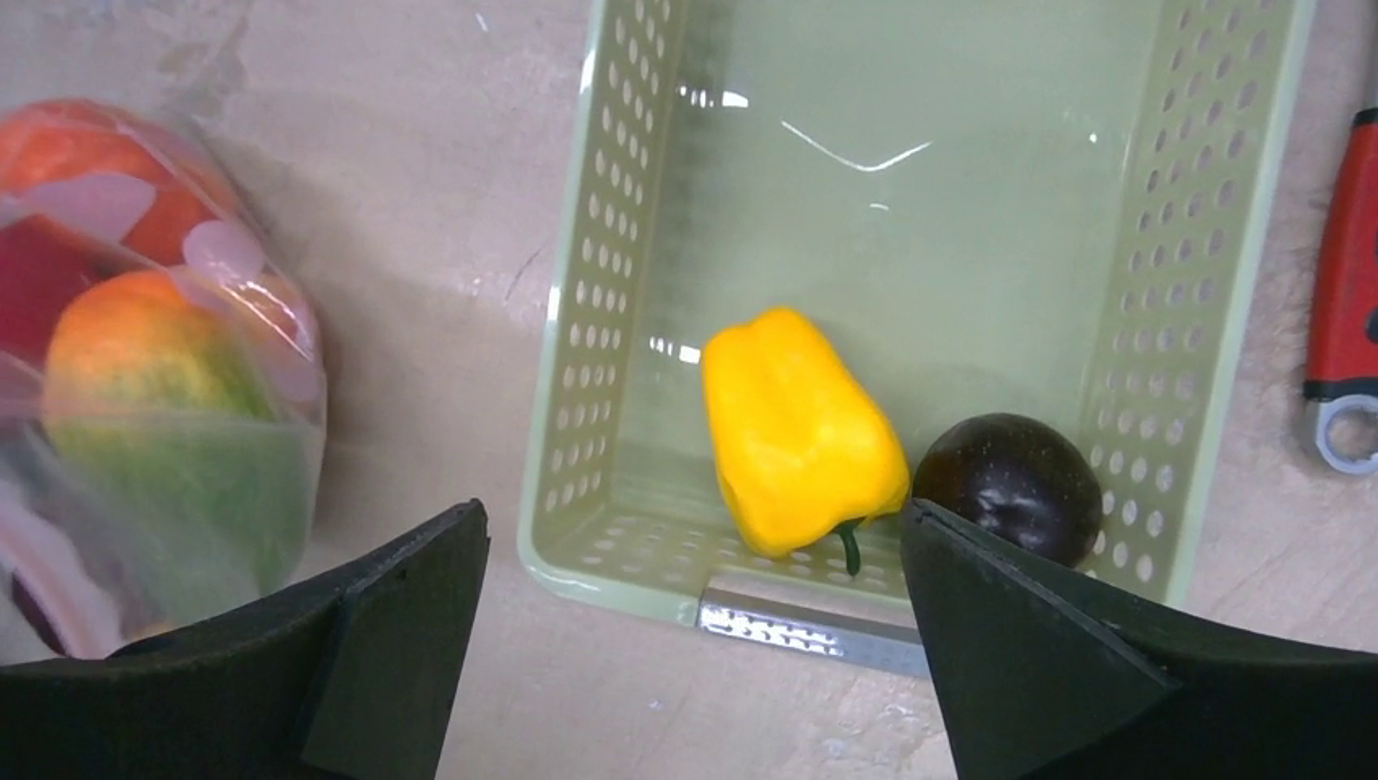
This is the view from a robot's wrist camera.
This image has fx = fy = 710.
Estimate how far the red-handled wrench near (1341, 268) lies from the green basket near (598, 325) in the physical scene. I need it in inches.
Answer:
~10.9 inches
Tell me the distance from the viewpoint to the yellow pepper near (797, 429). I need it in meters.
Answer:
I'd estimate 0.237 meters.
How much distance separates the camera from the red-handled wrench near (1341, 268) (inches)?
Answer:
Roughly 10.2 inches from the viewpoint.
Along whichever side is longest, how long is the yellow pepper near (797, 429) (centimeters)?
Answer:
It's about 10.0 centimeters long.
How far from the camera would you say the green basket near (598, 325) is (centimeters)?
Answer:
It's about 26.5 centimeters away.
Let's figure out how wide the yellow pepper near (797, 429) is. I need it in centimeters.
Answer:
roughly 6.0 centimeters
